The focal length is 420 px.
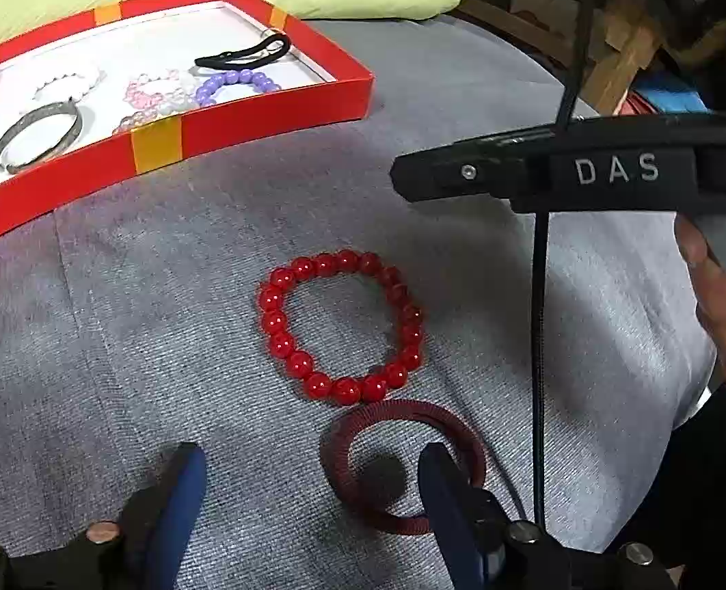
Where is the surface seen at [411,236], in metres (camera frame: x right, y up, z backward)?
(0.022, 0.027, -0.192)

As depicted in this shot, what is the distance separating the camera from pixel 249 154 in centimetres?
20.7

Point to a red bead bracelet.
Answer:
(342, 327)

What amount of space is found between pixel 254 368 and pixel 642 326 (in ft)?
0.733

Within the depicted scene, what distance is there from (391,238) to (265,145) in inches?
3.51

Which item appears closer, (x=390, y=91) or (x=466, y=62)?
(x=390, y=91)

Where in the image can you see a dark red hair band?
(402, 465)

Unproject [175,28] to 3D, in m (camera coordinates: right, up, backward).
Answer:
(-0.158, 0.250, -0.299)

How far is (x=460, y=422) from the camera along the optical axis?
140 millimetres

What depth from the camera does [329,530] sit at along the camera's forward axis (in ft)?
0.369

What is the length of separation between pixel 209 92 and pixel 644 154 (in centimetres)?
23.5

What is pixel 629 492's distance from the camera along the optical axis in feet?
0.501

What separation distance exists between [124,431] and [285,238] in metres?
0.100

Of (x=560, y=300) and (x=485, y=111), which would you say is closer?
(x=560, y=300)

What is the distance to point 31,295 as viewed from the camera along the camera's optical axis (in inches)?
5.14

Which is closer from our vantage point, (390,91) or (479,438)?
(479,438)

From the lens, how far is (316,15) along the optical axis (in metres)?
0.401

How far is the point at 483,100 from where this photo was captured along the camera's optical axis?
0.340 m

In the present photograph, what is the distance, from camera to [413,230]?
19.6 centimetres
